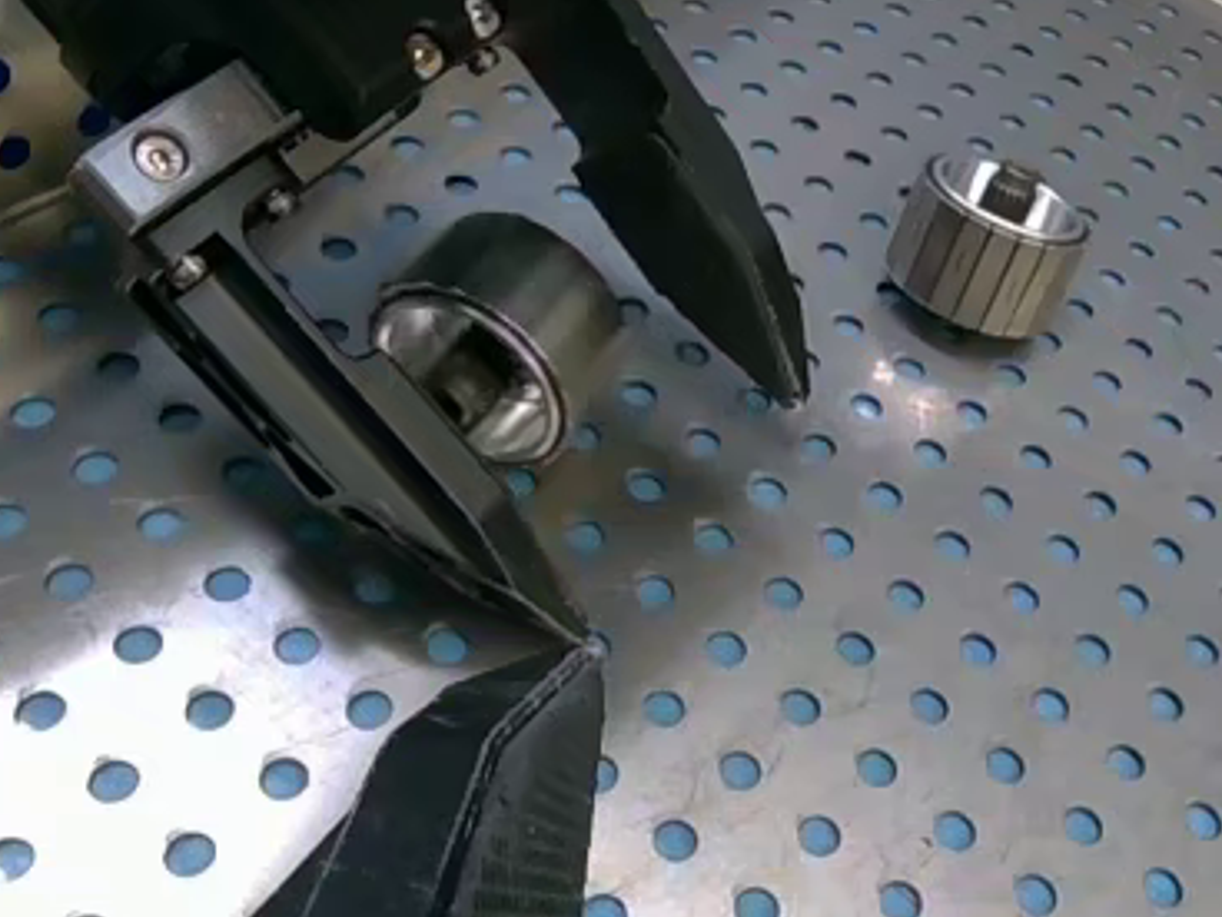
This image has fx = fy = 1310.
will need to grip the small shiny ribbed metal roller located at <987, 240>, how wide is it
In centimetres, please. approx. 3.4 cm
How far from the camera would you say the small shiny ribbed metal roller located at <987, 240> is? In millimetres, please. approx. 237 mm
